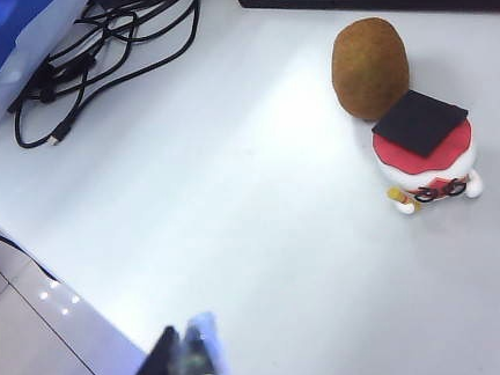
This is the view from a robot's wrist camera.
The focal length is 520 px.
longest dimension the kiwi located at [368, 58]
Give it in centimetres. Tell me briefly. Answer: It comes to about 7.0 cm.
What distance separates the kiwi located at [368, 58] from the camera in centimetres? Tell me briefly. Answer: About 34.2 cm.
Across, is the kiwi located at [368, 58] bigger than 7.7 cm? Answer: No
